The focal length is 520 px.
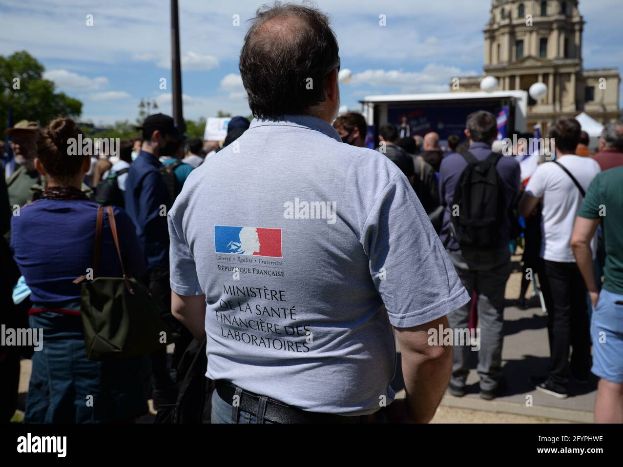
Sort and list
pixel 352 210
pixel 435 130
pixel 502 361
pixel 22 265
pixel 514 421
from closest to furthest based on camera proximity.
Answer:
pixel 352 210
pixel 22 265
pixel 514 421
pixel 502 361
pixel 435 130

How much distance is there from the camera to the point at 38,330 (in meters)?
2.67

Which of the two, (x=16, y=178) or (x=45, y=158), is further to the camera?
(x=16, y=178)

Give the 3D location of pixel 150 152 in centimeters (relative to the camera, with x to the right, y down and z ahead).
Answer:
(-142, -71, 460)

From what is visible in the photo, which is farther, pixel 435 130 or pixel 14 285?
pixel 435 130

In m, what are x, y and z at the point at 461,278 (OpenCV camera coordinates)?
(1.30, 0.39, 4.54)

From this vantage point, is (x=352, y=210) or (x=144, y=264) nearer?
(x=352, y=210)

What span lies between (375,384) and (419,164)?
13.3 ft

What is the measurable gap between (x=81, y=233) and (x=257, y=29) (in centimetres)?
158

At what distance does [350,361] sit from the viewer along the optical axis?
1.48m

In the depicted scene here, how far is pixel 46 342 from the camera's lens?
269 cm

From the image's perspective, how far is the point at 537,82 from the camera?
257ft

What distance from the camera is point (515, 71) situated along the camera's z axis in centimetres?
7715

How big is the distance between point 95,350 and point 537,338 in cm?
498

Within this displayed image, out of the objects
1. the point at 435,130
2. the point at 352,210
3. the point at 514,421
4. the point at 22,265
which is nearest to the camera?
the point at 352,210

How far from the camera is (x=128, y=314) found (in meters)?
2.61

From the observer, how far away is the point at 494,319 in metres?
4.43

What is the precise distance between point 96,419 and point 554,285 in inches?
145

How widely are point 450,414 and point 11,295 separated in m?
3.30

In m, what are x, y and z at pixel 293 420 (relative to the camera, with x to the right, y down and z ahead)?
(-0.05, 0.54, 1.50)

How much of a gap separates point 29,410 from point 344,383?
2.06m

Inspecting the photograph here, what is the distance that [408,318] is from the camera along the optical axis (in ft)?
4.63

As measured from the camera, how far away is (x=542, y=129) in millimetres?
71527
